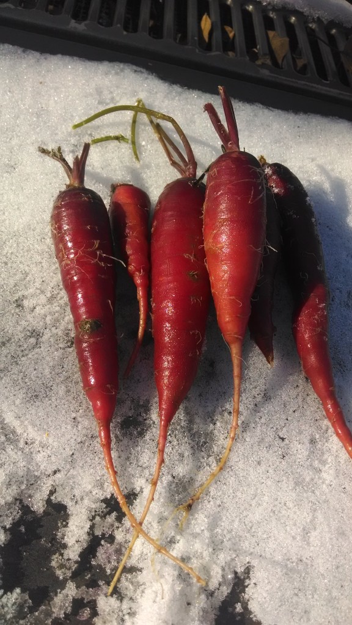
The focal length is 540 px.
farther object (the thin carrot root near column 230, row 440 | the carrot crown near column 230, row 122) - the carrot crown
3D distance between the grate slot near column 304, row 43 and the thin carrot root near column 230, row 440 - 31 cm
the grate slot near column 304, row 43 camera depth - 41 cm
camera depth of the dark purple carrot near column 176, row 299 - 28 cm
